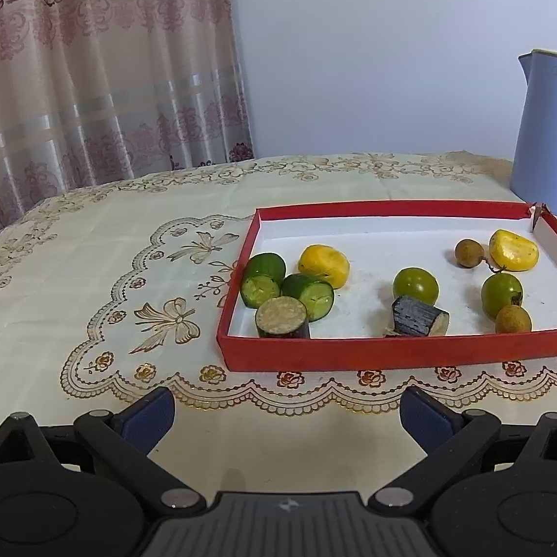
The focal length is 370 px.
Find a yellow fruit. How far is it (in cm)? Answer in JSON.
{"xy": [319, 261], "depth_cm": 28.9}
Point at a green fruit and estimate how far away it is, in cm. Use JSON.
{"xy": [417, 283], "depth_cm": 24.8}
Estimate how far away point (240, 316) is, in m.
0.28
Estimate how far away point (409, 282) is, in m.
0.25
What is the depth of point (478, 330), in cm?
24.7
